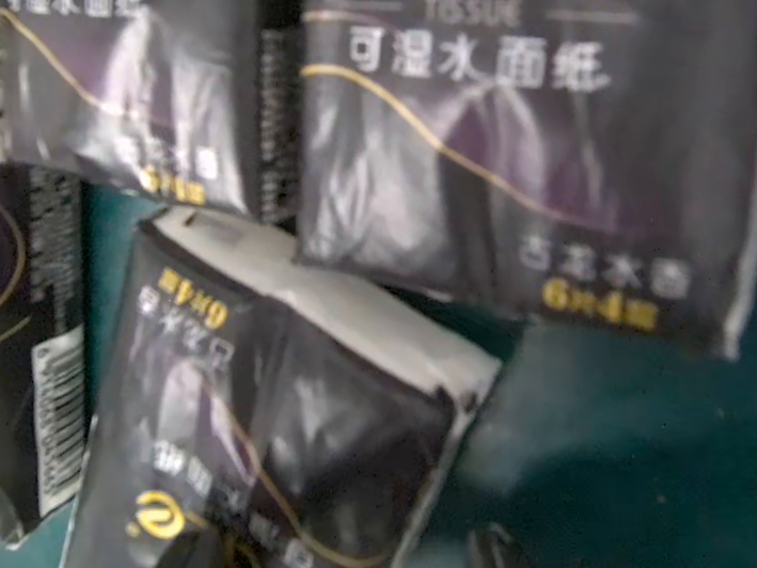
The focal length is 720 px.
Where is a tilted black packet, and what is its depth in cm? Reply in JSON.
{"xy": [278, 424], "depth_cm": 8.8}
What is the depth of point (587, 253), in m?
0.07
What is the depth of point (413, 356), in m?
0.09
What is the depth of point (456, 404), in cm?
8.4
